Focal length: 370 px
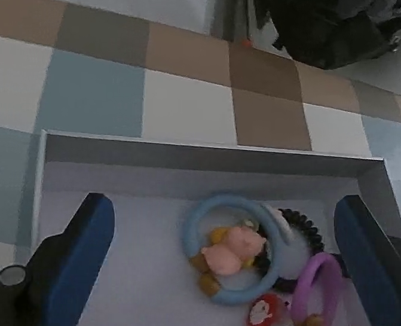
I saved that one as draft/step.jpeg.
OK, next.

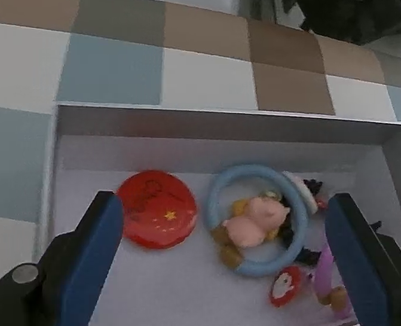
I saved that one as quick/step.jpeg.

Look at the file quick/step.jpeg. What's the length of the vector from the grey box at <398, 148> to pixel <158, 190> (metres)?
Roughly 0.134 m.
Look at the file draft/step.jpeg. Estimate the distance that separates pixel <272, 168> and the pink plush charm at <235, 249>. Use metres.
They're about 0.045 m apart.
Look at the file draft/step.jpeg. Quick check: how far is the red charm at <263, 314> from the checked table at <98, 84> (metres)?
Close to 0.164 m.
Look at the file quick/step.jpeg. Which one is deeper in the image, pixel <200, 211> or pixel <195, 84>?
Pixel <195, 84> lies farther out.
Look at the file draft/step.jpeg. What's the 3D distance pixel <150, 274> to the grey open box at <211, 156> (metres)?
I'd say 0.070 m.
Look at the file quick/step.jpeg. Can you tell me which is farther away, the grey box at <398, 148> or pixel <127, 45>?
Pixel <127, 45> is further away.
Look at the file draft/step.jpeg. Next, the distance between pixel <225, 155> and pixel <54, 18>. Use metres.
Around 0.157 m.
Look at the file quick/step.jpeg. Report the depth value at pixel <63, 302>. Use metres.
I'd say 0.073 m.
